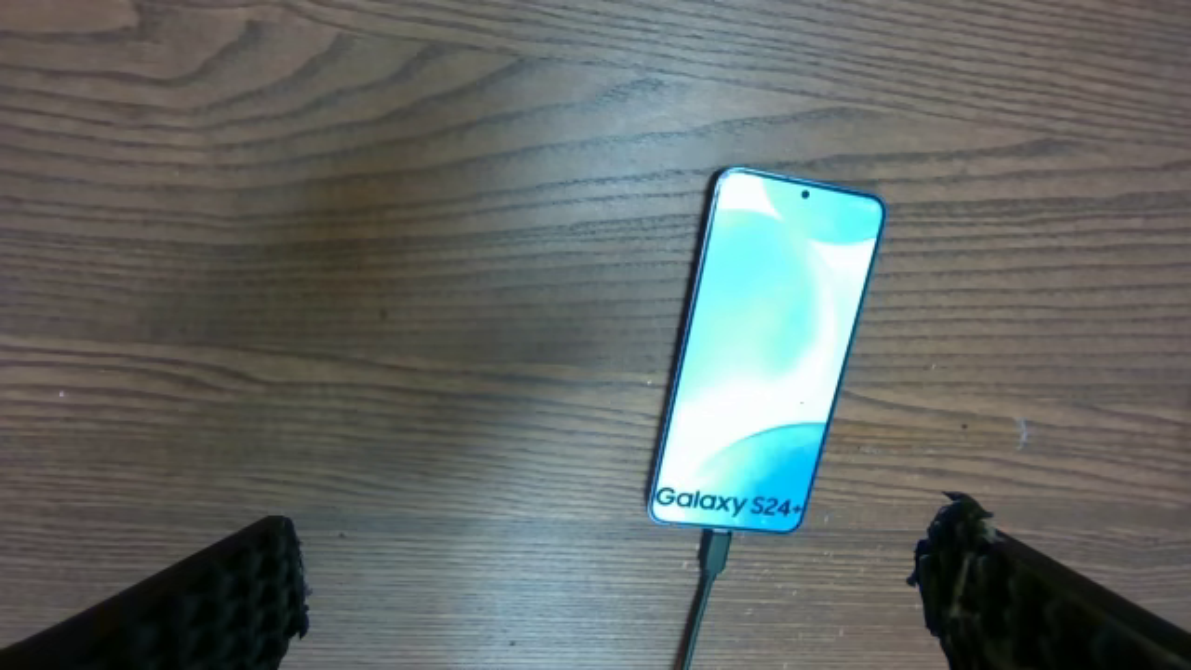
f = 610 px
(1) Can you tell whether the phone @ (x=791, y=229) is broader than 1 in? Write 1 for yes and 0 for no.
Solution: 1
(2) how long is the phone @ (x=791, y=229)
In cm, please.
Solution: It's 15.6 cm long.
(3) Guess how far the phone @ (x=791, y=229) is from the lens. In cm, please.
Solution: Around 24.7 cm.
